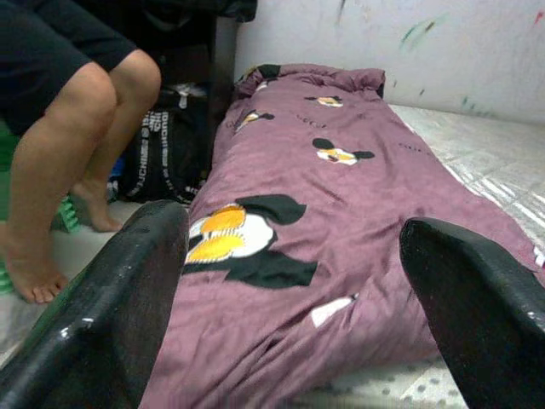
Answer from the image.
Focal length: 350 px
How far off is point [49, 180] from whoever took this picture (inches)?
26.8 inches
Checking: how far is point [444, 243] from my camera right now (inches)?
3.2 inches
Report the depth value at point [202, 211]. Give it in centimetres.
53.2 centimetres
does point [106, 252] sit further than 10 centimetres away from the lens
no
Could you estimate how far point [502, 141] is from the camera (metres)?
1.153 metres
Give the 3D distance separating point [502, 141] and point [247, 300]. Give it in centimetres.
118.1 centimetres
